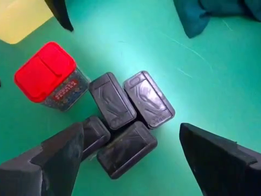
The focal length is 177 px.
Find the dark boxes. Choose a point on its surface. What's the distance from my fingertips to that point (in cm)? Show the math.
Where the fingertips would meet: pixel (132, 129), depth ≈ 10.9 cm
Dark boxes: pixel (125, 119), depth ≈ 17.7 cm
Forward = object depth - fingertip depth = 17.7 - 10.9 = 6.8 cm
Right of the fingertips ≈ -0.1 cm
Down from the fingertips ≈ 0.2 cm
Distance = sqrt(forward^2 + right^2 + down^2) = sqrt(6.8^2 + (-0.1)^2 + 0.2^2) = 6.8 cm
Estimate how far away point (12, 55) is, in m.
0.301
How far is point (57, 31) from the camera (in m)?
0.302
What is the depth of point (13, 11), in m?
0.249
